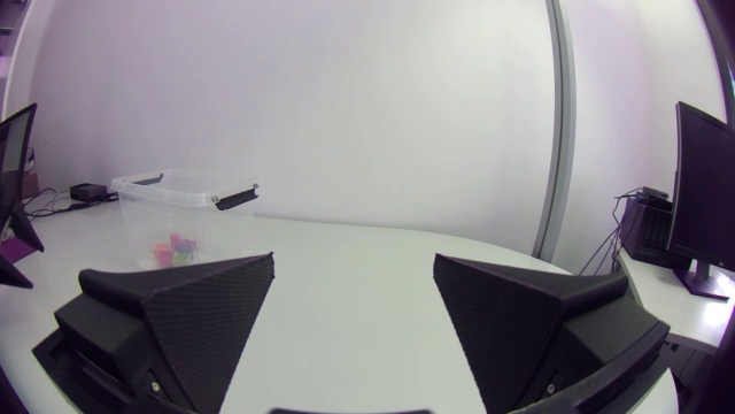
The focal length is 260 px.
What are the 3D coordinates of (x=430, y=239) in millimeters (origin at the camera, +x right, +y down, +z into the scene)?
(209, 132, 723)

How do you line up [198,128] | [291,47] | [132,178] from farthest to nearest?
[198,128] → [291,47] → [132,178]

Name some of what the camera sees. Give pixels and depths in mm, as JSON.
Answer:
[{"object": "container", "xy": [178, 198], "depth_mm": 312}]

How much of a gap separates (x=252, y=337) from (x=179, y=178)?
40.5 centimetres

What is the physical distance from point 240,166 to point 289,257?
1.291ft

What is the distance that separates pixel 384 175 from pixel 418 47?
413 millimetres

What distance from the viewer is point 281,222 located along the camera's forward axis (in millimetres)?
769

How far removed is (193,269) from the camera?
0.198ft

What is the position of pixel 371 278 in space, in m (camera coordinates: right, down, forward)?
(0.028, 0.165, 0.487)

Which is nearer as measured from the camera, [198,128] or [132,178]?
[132,178]

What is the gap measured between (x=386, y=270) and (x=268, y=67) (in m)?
0.669

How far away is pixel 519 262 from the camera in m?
0.565

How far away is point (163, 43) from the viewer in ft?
2.187

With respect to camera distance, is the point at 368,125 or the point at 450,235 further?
the point at 450,235

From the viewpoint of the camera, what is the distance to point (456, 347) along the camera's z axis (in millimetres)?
296

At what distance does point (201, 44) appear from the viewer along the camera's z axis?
26.72 inches

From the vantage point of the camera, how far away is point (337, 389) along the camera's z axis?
228 mm

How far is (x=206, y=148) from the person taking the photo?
2.502 ft
